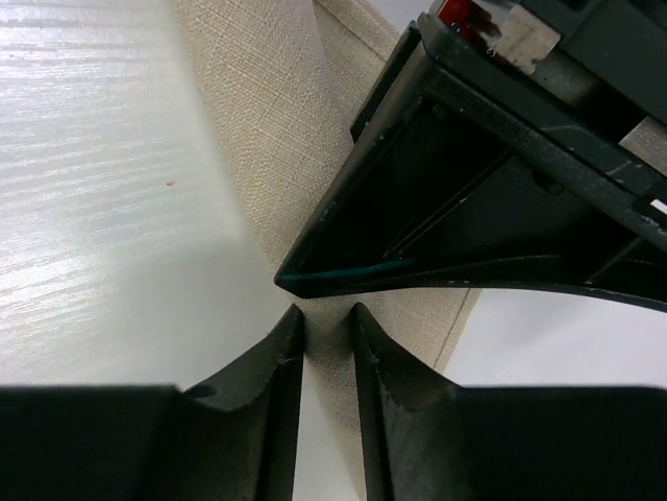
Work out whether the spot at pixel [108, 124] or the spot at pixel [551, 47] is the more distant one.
The spot at pixel [108, 124].
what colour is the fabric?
beige
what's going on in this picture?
a black gripper is pinching a piece of woven cloth over a pale surface, with another black device pressed up against the cloth.
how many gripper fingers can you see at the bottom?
there are two gripper fingers.
